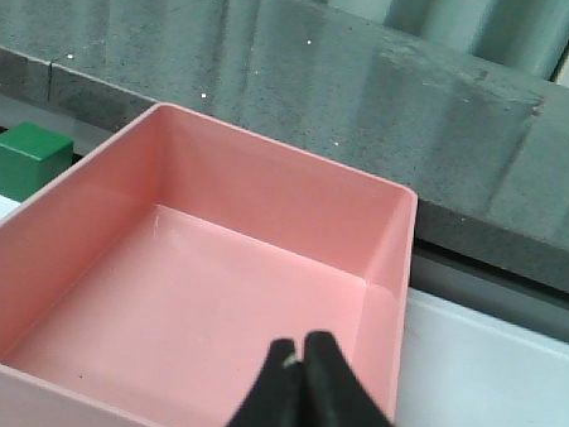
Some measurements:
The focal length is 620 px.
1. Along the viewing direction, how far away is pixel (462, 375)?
0.495 m
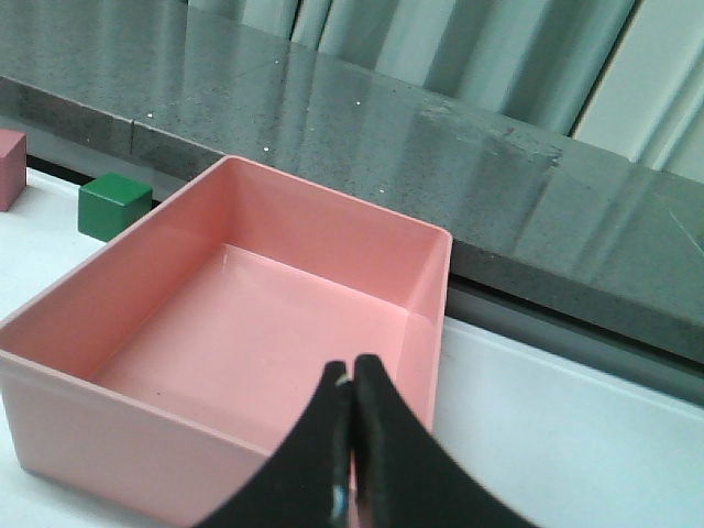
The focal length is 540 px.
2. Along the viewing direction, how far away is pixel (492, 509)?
0.063 m
